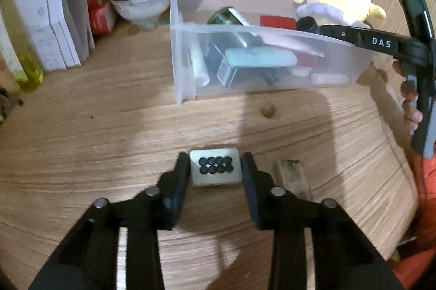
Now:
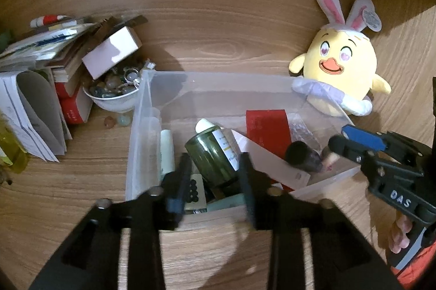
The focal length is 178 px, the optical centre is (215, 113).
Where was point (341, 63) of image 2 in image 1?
out of view
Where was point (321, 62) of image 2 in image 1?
out of view
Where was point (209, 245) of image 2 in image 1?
[241, 111]
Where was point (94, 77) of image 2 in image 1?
out of view
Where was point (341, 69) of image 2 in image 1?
out of view
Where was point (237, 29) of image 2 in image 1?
out of view
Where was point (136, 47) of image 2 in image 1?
out of view
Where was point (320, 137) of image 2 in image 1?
hidden
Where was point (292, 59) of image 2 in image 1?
out of view
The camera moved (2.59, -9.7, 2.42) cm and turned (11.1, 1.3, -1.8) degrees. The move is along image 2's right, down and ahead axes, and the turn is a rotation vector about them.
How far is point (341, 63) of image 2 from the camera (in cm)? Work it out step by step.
Match in image 1: out of view, so can't triangulate
Depth: about 23.8 cm
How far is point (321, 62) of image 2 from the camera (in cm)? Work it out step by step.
Match in image 1: out of view, so can't triangulate
Depth: about 27.0 cm
